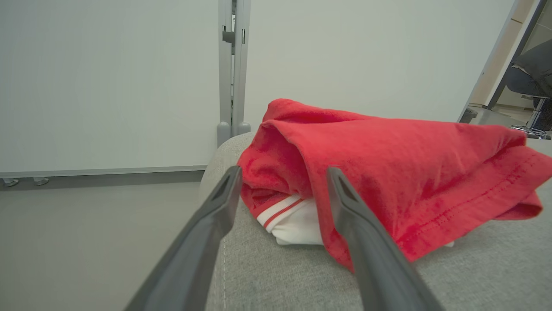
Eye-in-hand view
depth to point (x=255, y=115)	69.4 centimetres
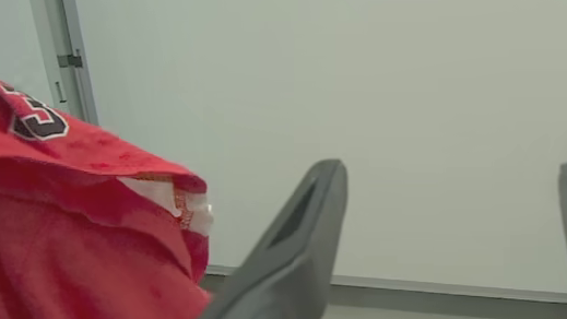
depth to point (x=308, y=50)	92.1 centimetres
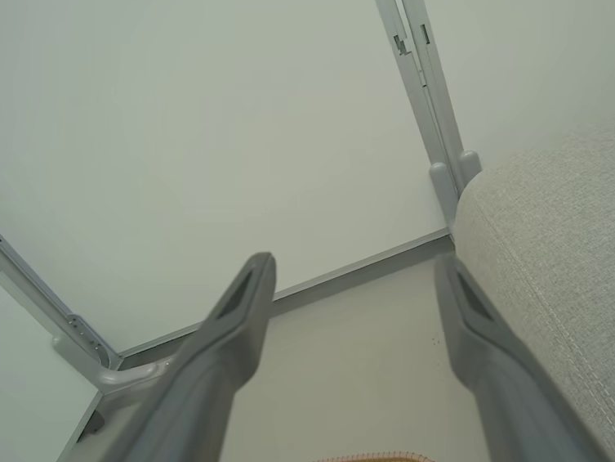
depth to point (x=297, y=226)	92.4 centimetres
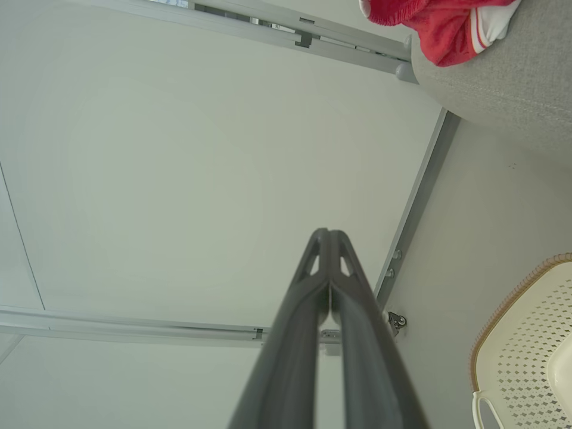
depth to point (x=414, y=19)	25.9 centimetres
